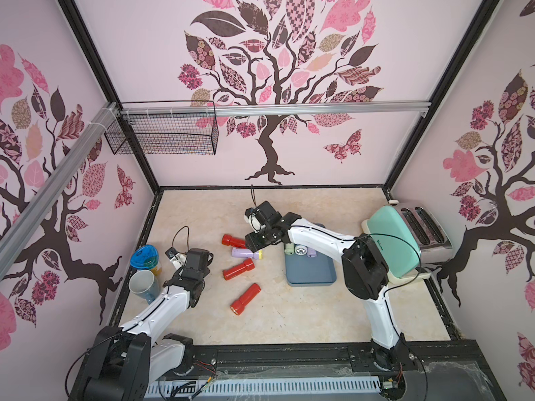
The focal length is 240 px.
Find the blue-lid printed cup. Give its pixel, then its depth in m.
(145, 256), 0.879 m
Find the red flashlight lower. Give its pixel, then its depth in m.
(237, 308), 0.822 m
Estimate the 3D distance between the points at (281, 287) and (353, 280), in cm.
40.6
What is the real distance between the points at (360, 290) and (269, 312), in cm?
40.0
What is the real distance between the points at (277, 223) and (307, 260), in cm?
33.2
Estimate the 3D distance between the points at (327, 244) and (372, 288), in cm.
13.4
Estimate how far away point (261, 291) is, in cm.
89.3
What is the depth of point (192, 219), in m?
1.115
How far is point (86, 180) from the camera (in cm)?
78.8
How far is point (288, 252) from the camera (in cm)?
97.4
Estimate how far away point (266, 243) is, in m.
0.820
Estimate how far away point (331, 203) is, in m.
1.174
